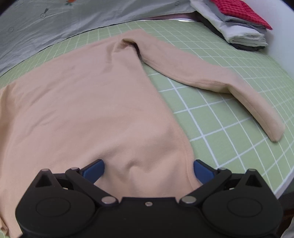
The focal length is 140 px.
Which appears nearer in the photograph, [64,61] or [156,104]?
[156,104]

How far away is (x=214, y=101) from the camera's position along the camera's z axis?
206 mm

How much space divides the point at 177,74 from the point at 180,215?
0.760 feet

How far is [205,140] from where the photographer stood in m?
0.169

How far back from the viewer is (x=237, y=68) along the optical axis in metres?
0.274

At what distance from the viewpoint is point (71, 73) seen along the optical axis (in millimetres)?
241

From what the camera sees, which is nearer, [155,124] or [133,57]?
[155,124]

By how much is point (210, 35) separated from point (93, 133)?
51.9 centimetres

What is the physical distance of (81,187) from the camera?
6.3cm

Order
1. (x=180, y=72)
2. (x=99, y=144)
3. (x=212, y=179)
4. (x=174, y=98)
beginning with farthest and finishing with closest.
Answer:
(x=180, y=72)
(x=174, y=98)
(x=99, y=144)
(x=212, y=179)

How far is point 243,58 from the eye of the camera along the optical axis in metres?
0.315

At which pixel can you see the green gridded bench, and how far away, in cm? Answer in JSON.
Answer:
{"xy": [229, 117], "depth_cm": 19.0}

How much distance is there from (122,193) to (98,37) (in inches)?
17.78

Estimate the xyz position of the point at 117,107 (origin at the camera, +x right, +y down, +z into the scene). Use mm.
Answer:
(-46, -28, 192)

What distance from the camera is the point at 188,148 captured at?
0.157 meters

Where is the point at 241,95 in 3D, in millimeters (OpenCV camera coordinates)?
(140, -49, 175)

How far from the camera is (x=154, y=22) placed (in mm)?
434

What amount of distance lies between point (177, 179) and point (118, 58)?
10.03 inches
